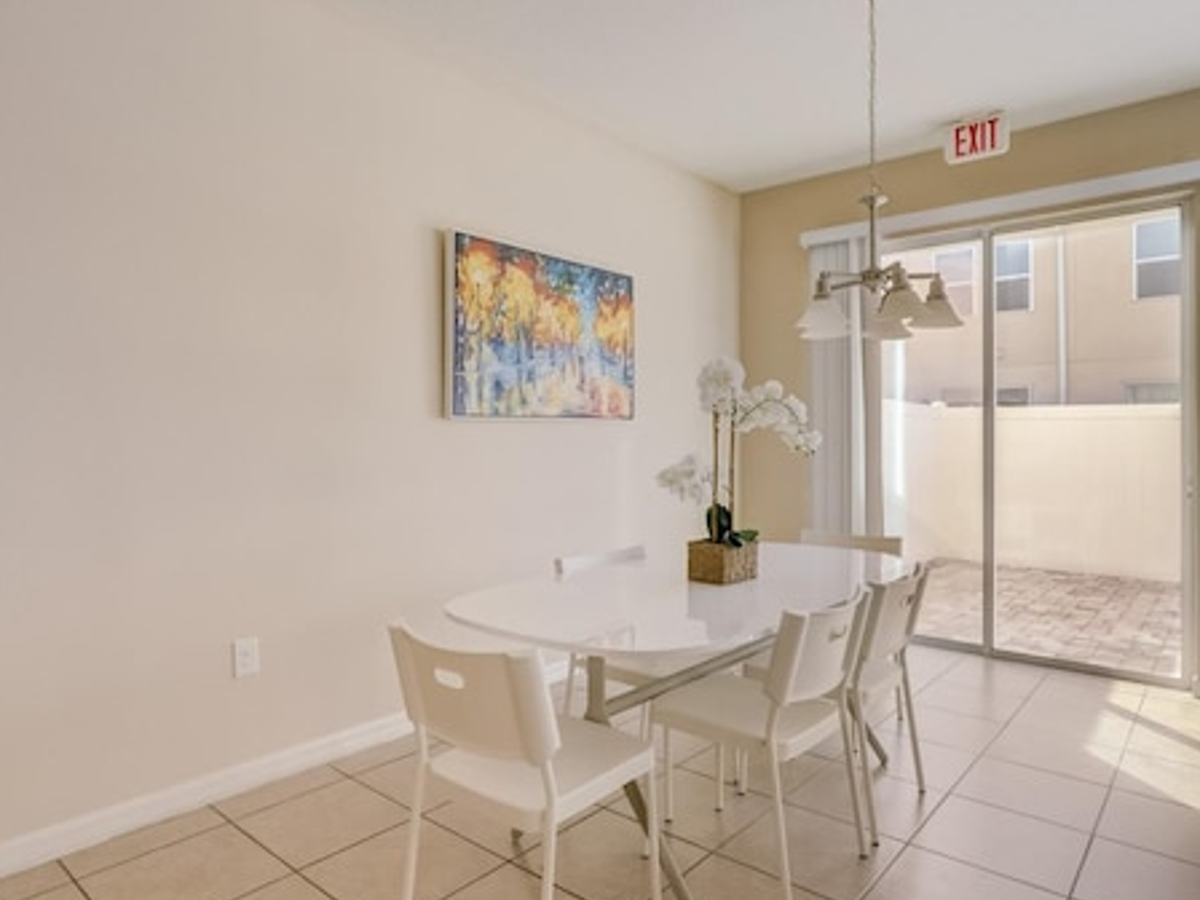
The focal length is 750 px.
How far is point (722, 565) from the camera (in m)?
2.371
